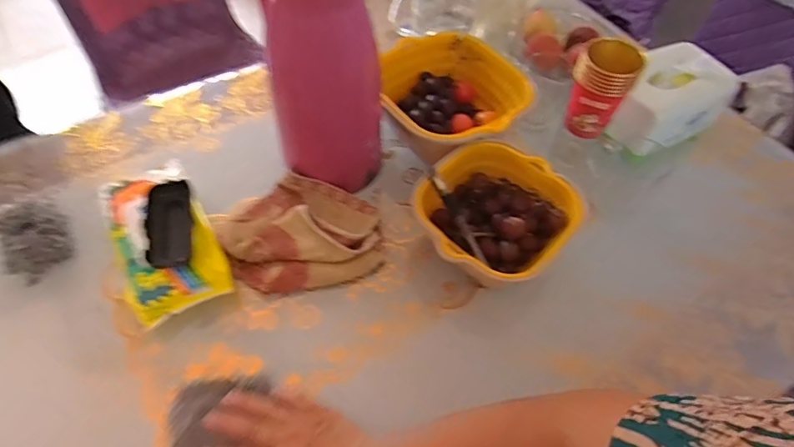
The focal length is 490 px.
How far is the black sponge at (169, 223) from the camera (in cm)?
55.0
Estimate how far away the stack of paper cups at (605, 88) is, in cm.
62.4
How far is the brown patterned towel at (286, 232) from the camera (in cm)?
60.8
